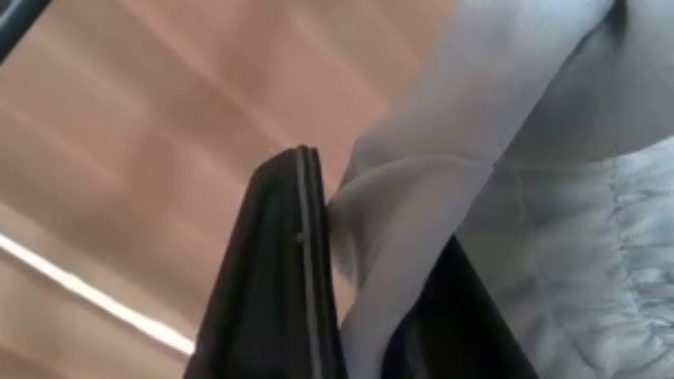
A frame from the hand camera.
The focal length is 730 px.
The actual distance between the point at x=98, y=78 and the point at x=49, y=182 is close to 108 millimetres.
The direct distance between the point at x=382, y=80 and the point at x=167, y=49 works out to 270 millimetres.
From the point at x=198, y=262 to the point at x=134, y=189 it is 121 millimetres.
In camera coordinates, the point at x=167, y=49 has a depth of 683 millimetres.
